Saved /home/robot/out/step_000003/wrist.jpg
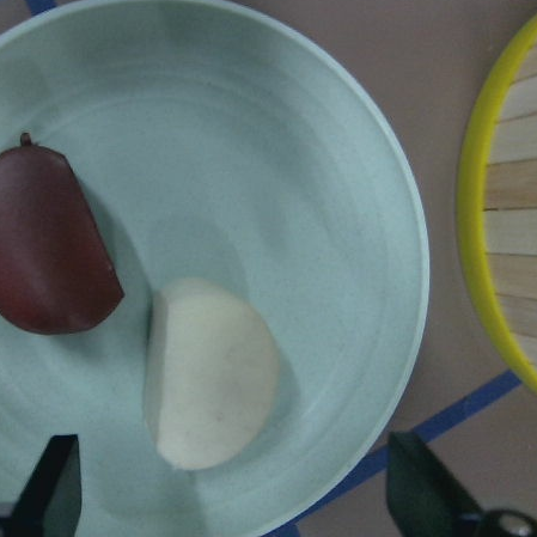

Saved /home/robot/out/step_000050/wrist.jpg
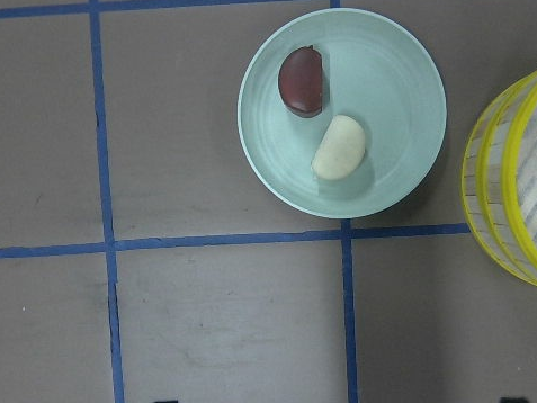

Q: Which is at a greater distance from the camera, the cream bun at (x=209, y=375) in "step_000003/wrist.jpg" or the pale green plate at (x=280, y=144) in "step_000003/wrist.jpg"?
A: The pale green plate
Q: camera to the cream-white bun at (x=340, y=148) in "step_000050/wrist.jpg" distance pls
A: 48.2 cm
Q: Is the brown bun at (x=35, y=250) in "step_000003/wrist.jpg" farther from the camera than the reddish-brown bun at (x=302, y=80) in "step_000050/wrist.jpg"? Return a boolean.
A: False
